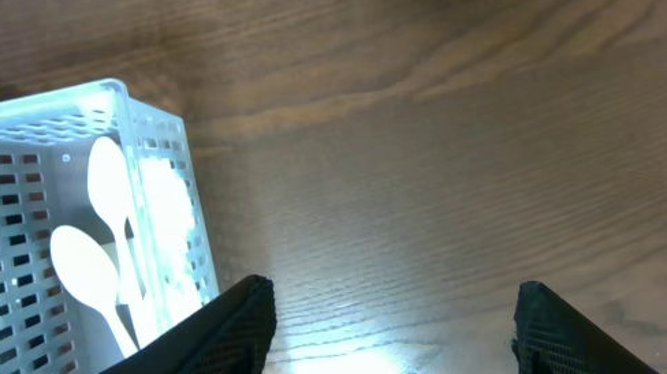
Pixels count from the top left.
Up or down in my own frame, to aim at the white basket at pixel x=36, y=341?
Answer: down
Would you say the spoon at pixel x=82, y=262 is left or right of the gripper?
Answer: left
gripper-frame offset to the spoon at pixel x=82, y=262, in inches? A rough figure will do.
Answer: left by 8 inches, down by 5 inches, forward by 7 inches
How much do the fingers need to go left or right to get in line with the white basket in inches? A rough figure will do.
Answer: left by 9 inches
